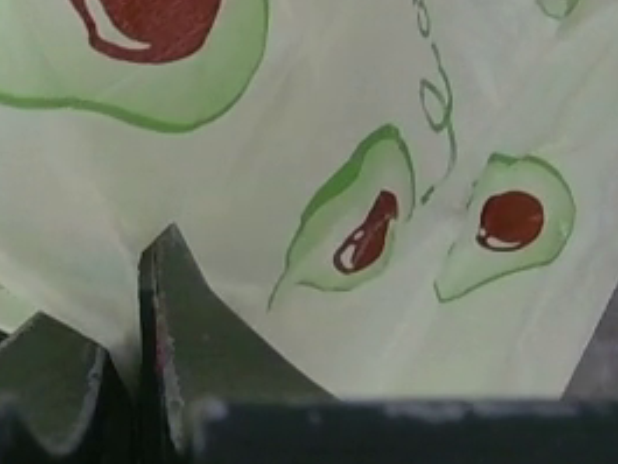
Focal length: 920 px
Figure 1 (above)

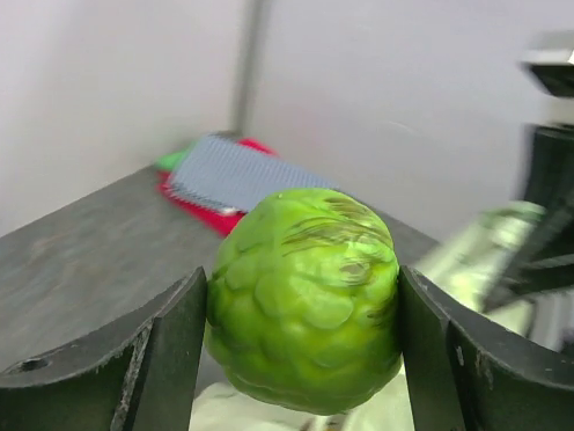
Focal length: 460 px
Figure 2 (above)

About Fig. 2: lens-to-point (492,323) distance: 9.4cm
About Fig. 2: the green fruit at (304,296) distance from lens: 12.0cm
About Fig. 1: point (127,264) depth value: 11.6cm
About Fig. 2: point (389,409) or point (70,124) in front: point (389,409)
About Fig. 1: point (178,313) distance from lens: 10.0cm
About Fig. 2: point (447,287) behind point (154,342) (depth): 19.5cm
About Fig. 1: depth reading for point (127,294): 10.6cm
